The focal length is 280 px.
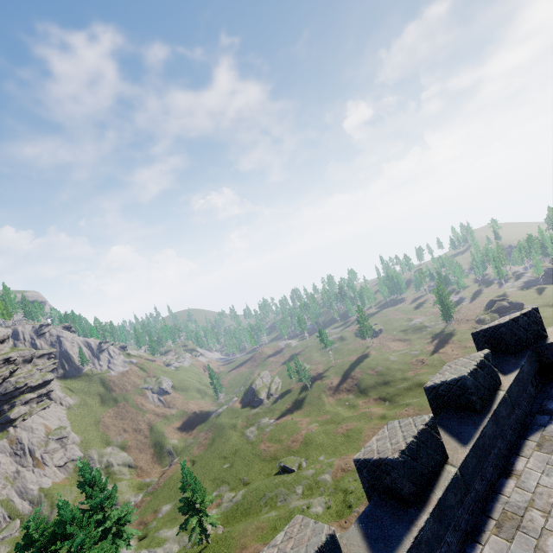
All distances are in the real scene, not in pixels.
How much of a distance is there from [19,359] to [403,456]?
9292cm

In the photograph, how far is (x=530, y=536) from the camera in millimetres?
4645

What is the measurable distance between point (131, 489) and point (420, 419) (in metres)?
76.9

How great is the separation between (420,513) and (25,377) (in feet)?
302

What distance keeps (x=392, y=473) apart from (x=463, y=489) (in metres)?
1.51

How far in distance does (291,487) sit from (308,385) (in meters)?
35.0

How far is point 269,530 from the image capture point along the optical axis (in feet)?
107

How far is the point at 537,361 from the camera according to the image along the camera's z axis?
783 centimetres

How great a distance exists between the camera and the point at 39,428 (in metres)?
63.7

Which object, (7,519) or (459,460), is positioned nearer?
(459,460)

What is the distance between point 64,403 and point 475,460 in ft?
318

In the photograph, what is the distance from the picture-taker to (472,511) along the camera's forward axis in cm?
512

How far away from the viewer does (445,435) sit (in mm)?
5953

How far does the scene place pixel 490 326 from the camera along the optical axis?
27.2ft

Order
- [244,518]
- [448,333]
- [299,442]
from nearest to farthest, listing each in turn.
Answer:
[244,518] → [299,442] → [448,333]

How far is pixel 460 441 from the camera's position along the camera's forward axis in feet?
18.6

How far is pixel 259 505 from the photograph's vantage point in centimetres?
3947

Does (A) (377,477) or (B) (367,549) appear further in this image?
(A) (377,477)

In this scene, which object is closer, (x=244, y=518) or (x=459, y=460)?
(x=459, y=460)

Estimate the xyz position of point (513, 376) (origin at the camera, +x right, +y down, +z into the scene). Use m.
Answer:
(6.00, 2.53, 7.00)

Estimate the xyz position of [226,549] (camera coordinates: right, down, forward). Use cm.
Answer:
(-570, 3136, 3170)

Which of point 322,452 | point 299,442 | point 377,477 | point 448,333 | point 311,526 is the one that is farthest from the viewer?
point 448,333

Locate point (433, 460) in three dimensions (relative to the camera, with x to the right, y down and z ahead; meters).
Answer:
(2.92, 3.43, 5.15)
